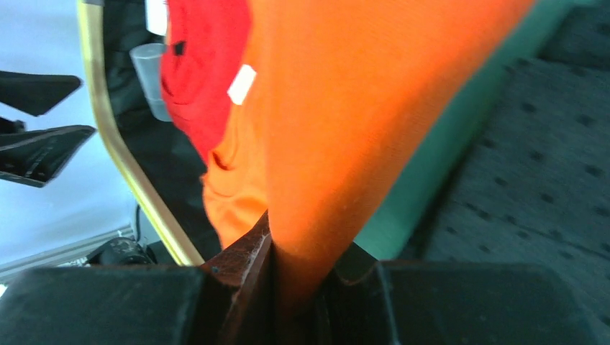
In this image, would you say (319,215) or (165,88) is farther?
(165,88)

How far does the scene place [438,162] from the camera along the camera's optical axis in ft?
0.629

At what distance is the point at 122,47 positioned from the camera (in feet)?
1.453

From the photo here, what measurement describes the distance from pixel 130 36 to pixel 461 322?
53.0 cm

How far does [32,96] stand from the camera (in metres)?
0.357

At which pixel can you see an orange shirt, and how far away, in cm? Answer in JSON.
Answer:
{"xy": [345, 122], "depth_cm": 9.9}

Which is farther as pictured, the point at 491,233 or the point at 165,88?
the point at 165,88

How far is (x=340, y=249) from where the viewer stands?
86 mm

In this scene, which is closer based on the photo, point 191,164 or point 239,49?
point 239,49

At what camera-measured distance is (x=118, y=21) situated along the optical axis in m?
0.424

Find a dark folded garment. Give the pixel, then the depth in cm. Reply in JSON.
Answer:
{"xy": [532, 165], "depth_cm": 15.5}

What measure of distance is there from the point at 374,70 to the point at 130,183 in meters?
0.389

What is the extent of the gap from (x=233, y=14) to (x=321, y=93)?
22.3 centimetres

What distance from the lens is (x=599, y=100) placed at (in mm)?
136

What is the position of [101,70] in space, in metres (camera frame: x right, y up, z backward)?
(-0.287, 0.145, -0.440)

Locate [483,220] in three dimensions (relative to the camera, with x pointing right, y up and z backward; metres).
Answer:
(0.103, -0.027, -0.177)

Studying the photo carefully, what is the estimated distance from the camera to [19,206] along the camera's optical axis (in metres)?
0.634

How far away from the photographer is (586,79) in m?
0.138

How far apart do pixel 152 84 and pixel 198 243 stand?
22.8 centimetres
